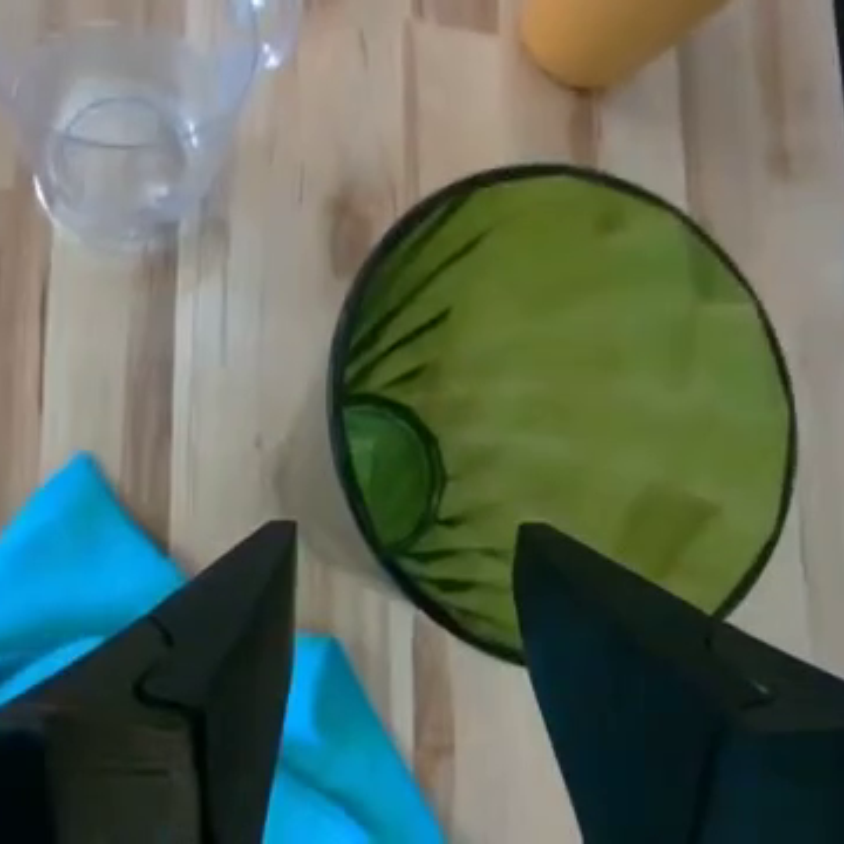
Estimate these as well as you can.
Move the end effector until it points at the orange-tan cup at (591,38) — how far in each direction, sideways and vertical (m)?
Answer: right by 0.087, then up by 0.099
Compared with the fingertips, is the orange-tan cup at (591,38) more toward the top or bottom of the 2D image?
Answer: top
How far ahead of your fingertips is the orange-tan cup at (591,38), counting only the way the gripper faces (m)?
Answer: 0.244
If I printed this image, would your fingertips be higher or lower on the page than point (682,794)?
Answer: higher
